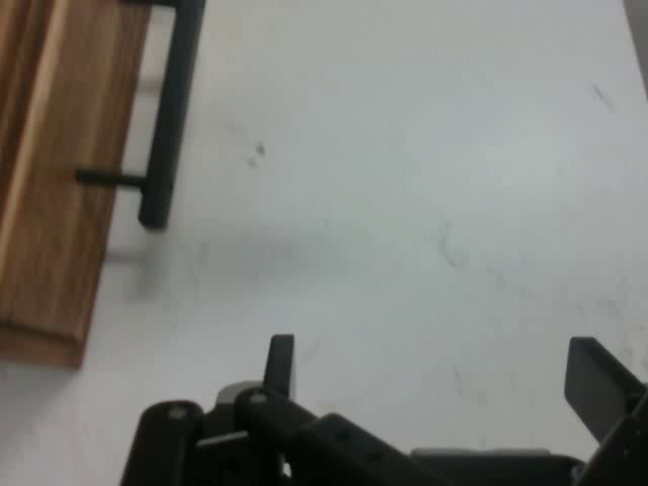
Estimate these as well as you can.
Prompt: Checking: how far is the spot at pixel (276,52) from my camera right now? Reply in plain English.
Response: The z-distance from the camera to the spot at pixel (276,52) is 0.462 m.

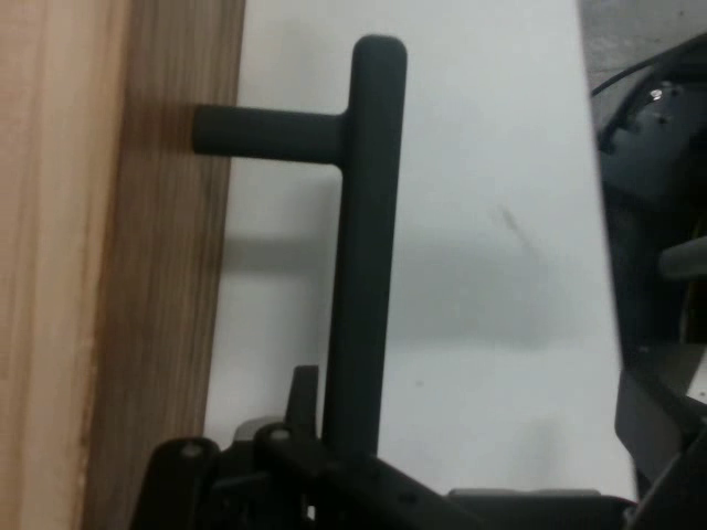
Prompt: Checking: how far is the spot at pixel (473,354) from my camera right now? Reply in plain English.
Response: The z-distance from the camera to the spot at pixel (473,354) is 0.251 m.

